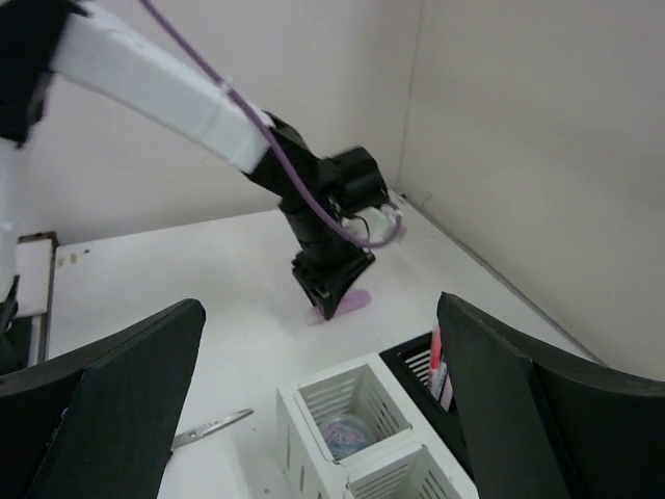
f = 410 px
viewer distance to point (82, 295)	61.9 centimetres
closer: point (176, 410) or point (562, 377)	point (562, 377)
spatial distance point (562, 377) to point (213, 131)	36.3 centimetres
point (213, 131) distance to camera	37.5 centimetres
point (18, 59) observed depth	28.6 centimetres
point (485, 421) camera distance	10.4 centimetres
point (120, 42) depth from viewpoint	31.2 centimetres
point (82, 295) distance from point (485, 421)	66.6 centimetres
